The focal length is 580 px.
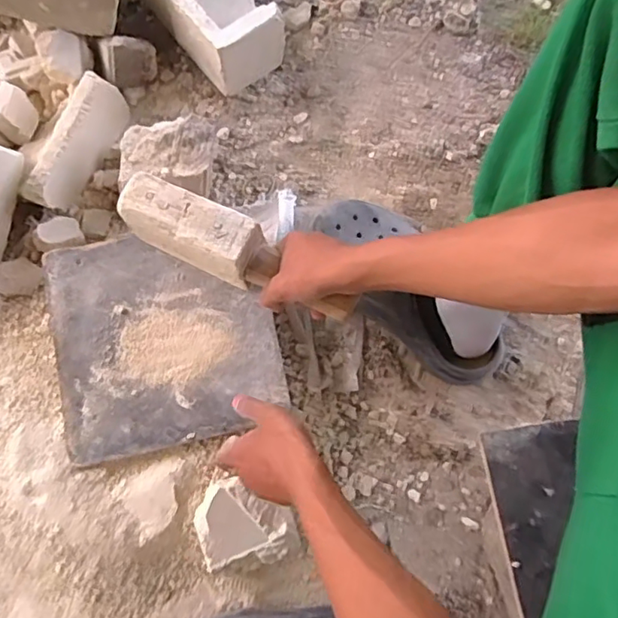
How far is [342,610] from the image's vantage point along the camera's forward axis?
0.369 m

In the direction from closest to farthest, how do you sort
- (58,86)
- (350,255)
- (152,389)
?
(350,255), (152,389), (58,86)

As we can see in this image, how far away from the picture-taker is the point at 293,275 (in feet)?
1.749

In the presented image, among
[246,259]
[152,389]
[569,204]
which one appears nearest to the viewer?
[569,204]

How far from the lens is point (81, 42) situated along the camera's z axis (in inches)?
29.22

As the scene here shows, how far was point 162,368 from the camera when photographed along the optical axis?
2.052ft

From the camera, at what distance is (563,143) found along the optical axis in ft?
1.329

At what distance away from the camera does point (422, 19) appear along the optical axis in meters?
0.786

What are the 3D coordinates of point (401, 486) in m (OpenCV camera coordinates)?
(0.108, 0.207, 0.672)

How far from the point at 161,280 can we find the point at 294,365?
0.591 ft

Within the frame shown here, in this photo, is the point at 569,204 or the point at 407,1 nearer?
the point at 569,204

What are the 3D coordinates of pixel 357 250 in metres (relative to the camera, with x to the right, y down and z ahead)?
(0.041, -0.050, 0.492)

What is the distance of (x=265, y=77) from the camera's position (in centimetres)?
78.8

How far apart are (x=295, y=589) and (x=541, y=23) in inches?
30.37

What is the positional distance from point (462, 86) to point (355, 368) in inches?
15.95

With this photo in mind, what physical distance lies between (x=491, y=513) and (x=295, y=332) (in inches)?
11.32

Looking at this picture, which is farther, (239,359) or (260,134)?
(260,134)

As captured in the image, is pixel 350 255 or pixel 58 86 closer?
pixel 350 255

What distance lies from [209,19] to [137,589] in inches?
25.51

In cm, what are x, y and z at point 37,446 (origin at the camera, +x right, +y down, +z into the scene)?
(-28.6, 14.5, 60.9)

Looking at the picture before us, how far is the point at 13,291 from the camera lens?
691 mm

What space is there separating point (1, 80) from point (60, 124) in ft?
0.403

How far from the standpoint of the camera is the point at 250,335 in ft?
2.073
